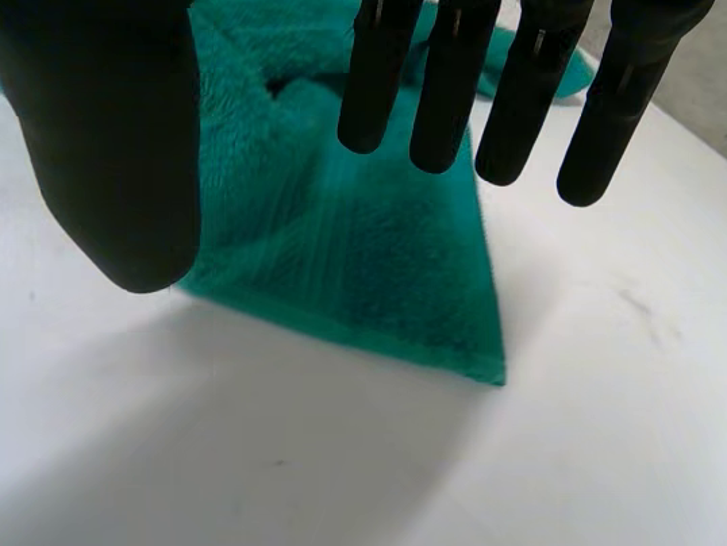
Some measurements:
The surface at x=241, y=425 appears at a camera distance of 5.7in.
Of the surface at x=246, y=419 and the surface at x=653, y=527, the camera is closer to the surface at x=246, y=419.
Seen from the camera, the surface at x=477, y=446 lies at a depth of 6.7in.
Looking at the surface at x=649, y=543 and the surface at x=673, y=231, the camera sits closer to the surface at x=649, y=543.
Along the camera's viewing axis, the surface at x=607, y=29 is 21.7in out.
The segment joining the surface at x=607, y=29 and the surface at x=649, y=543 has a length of 21.3in.
